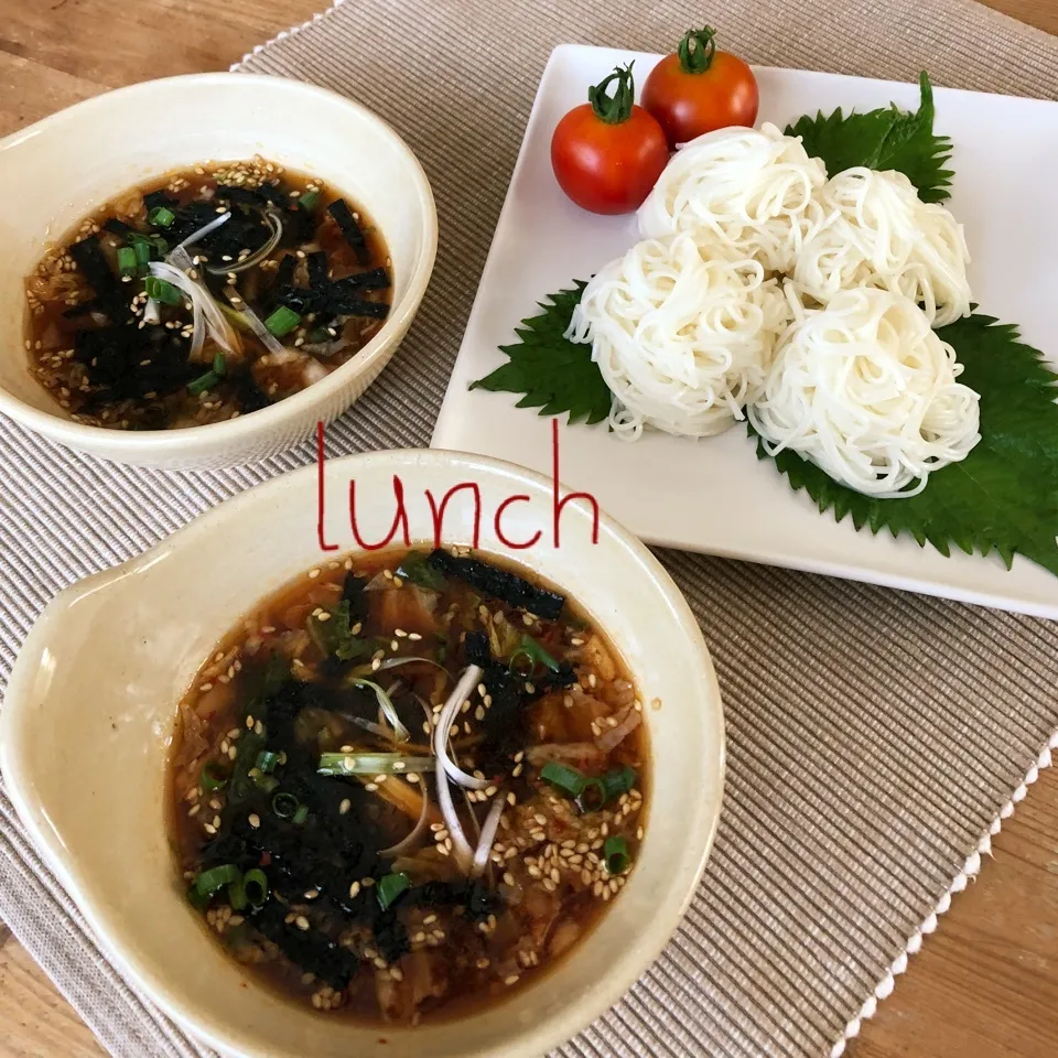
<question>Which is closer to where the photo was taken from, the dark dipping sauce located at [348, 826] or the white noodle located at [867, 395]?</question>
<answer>the dark dipping sauce</answer>
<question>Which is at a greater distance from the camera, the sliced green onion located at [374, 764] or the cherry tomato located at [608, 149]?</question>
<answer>the cherry tomato</answer>
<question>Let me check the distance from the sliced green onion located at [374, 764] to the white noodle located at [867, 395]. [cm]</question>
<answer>around 15.7 centimeters</answer>
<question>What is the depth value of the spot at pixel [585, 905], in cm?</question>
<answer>around 31.0 centimeters</answer>
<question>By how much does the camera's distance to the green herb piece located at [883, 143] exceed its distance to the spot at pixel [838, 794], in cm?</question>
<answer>around 7.8 centimeters</answer>
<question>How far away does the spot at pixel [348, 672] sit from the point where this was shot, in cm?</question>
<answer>around 33.7 centimeters</answer>
